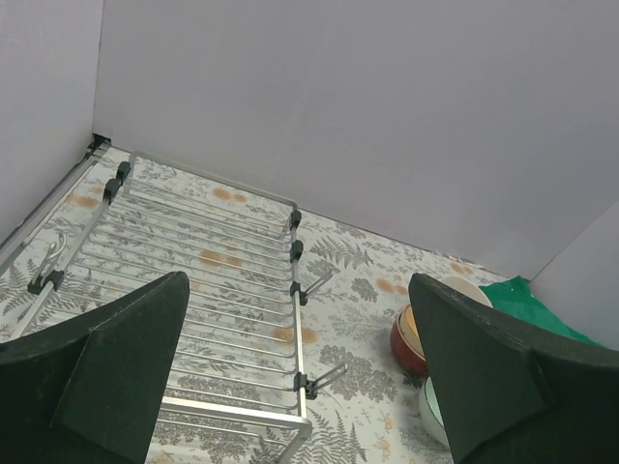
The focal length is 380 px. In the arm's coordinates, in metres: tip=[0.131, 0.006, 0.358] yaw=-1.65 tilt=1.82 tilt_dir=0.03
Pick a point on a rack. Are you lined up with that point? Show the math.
Rack: at (239, 389)
Where the gripper would land if lowered vertically: below the image
Error right in the image ≈ 0.062 m
Error up in the image ≈ 0.169 m
Image right, in the arm's axes = (cos(yaw), sin(yaw)) = (cos(-1.65), sin(-1.65)) = (-0.079, -0.997)
Image up, in the arm's axes = (-sin(yaw), cos(yaw)) = (0.997, -0.079)
Move = error right · image right + error up · image up = 0.062 · (-0.079, -0.997) + 0.169 · (0.997, -0.079) = (0.164, -0.075) m
New position = tip + move = (0.131, 0.006) + (0.164, -0.075) = (0.295, -0.069) m
Length of the move = √(0.164² + (-0.075)²) = 0.180 m
Lined up (within 0.02 m)? 0.180 ≥ 0.02, so no
